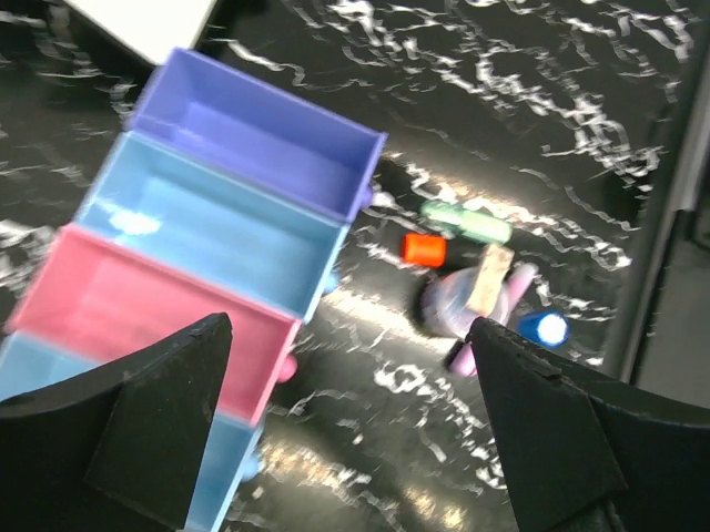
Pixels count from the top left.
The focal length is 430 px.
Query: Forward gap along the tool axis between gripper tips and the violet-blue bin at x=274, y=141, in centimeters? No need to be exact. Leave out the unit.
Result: 25
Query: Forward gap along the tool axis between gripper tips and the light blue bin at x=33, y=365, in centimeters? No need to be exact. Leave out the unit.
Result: 6
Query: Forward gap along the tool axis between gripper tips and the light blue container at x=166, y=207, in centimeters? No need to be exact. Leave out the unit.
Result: 19
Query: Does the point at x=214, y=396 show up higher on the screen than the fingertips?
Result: No
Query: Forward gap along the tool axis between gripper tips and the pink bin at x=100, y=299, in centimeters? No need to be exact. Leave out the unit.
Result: 12
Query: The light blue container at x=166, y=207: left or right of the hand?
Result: left
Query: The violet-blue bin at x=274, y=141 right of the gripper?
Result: No
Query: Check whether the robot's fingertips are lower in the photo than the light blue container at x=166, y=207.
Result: Yes
